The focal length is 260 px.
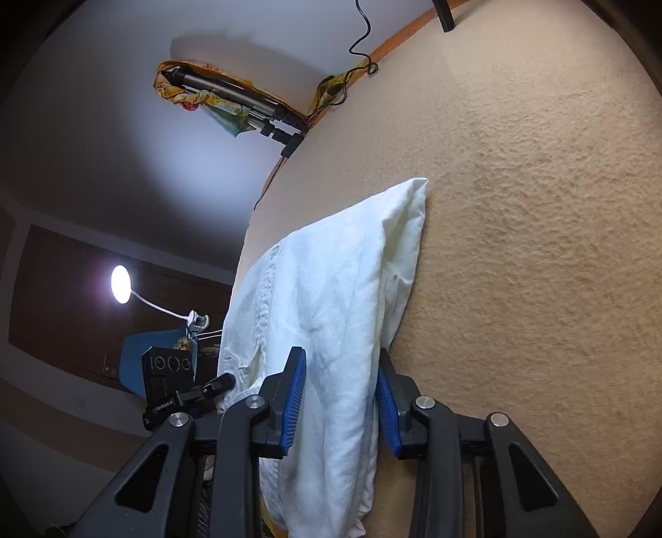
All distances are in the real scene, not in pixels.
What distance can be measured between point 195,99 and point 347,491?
1.802 ft

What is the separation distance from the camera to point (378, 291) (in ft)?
0.363

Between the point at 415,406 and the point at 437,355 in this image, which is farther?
the point at 437,355

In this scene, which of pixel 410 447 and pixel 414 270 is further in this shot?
pixel 414 270

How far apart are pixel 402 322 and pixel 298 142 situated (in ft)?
1.468

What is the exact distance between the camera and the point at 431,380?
98mm

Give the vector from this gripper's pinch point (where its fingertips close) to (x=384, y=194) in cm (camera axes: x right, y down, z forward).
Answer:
(2.8, -8.7, 0.5)

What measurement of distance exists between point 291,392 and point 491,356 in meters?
0.076

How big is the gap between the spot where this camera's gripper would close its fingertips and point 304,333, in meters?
0.022

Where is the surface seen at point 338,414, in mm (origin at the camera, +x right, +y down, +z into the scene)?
(3, 55, 97)

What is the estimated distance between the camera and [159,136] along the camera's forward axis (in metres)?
0.462

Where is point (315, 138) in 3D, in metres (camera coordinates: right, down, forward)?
(-0.026, -0.230, 0.355)

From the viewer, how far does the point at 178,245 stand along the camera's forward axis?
127.1 centimetres

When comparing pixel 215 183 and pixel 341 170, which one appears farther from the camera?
pixel 215 183

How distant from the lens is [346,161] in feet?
0.783

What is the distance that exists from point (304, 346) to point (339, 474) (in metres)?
0.071

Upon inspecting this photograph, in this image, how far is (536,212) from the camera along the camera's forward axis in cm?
7.2

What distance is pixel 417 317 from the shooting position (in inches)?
4.52

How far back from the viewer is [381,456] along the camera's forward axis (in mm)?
106

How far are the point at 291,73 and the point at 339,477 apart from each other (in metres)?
0.550

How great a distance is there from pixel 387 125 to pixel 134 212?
3.849 ft

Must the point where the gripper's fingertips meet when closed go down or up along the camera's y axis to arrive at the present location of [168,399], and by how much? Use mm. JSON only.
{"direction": "down", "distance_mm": 90}

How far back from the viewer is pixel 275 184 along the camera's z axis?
1.623ft

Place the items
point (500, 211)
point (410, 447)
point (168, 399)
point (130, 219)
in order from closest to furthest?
point (410, 447)
point (500, 211)
point (168, 399)
point (130, 219)

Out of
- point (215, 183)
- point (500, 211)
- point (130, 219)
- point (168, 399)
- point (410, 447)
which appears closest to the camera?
point (410, 447)

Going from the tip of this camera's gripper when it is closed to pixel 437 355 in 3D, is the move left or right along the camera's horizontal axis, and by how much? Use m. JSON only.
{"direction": "right", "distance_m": 0.044}

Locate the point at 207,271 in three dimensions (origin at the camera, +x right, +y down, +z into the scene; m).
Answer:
(-0.884, -0.091, 1.653)
